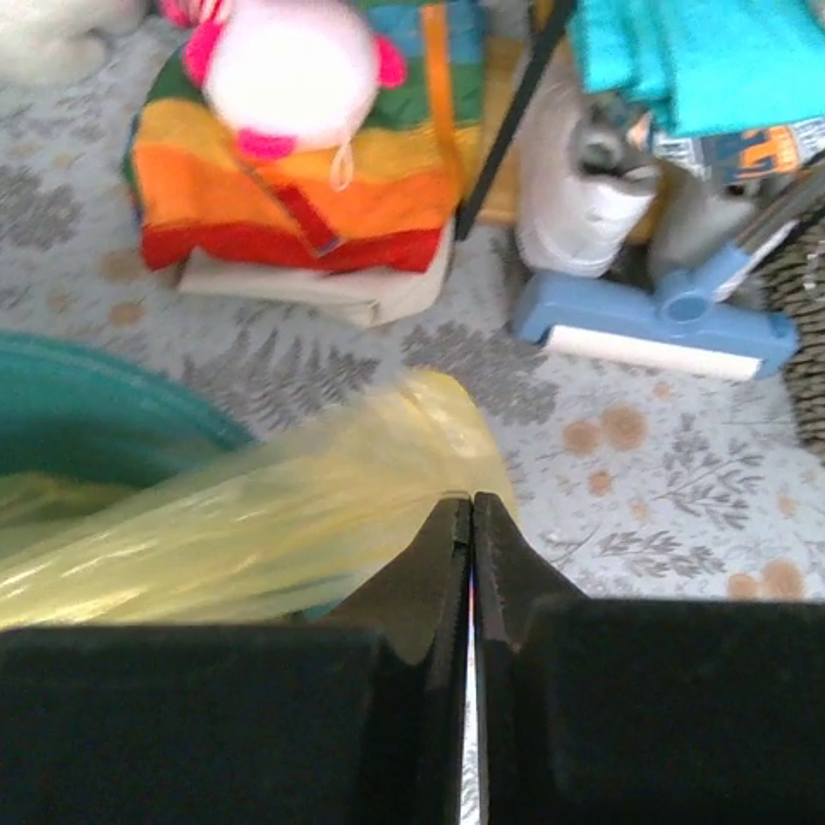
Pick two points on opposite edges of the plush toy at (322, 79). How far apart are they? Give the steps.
Actual size ~ 15.0 cm
Opposite edges: (195, 79), (404, 79)
Size in the image = 404 - 195 = 209 px
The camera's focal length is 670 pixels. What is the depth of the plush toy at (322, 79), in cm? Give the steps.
Depth = focal length * actual size / size in the image = 670 * 15.0 / 209 = 48.1 cm
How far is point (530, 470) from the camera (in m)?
0.512
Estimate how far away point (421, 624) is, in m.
0.076
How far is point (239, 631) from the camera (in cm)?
3.4
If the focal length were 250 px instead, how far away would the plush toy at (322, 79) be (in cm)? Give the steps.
Depth = focal length * actual size / size in the image = 250 * 15.0 / 209 = 17.9 cm
